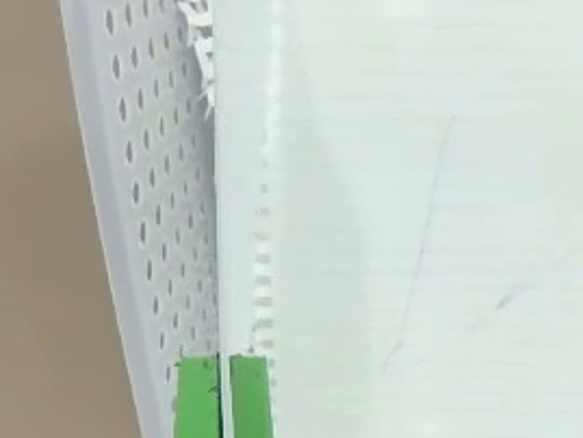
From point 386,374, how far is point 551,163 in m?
0.100

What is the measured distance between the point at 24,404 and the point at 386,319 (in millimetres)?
170

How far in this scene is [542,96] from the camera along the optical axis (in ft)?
0.798

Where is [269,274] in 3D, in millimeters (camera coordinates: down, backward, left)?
(20, -284, 8)

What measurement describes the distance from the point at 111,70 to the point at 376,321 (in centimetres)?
13.8

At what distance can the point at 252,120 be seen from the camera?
0.849 ft

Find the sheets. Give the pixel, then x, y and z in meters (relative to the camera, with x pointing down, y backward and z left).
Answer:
[490,144], at (-0.025, -0.252, -0.065)

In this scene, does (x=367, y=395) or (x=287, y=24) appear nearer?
(x=287, y=24)

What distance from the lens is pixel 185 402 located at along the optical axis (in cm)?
13.3

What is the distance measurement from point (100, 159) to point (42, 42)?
92mm

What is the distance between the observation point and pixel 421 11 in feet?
0.783

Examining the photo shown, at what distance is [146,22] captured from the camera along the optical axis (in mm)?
221

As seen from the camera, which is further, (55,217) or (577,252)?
(55,217)

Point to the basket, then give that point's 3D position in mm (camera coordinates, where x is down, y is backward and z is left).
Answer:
(111, 122), at (-25, -200, 47)

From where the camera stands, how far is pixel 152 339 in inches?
8.86

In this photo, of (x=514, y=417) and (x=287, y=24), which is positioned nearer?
(x=287, y=24)

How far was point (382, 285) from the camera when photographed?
0.913 ft

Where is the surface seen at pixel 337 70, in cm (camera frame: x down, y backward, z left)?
(-4.8, -25.1, -1.5)

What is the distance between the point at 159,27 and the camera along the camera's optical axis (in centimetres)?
23.0
